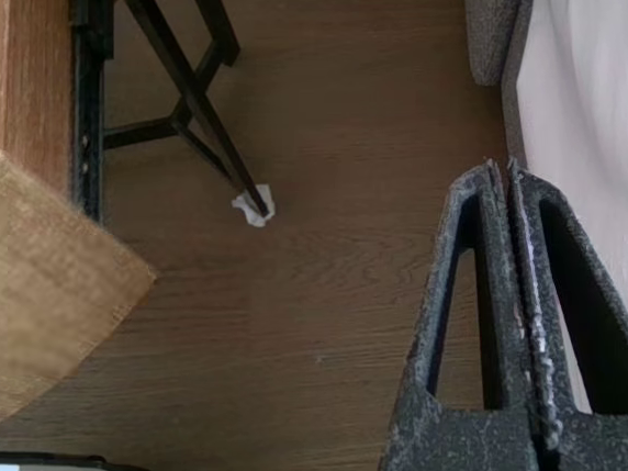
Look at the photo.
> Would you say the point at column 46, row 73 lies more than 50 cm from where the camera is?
no
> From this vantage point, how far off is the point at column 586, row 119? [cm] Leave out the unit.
38.7
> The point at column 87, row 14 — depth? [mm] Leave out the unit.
372
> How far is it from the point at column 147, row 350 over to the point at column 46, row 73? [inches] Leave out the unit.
21.1
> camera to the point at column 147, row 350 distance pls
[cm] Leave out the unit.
82.6
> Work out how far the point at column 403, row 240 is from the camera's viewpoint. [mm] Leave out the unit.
829
